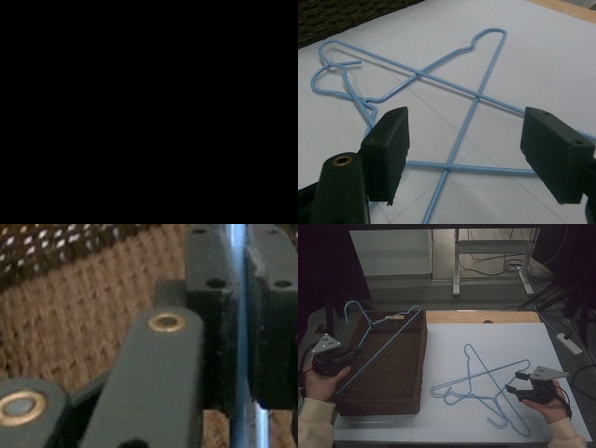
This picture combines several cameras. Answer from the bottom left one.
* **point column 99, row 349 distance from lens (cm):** 32.1
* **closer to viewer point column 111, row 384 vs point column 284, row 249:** point column 111, row 384
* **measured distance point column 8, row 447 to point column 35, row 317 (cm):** 29.3
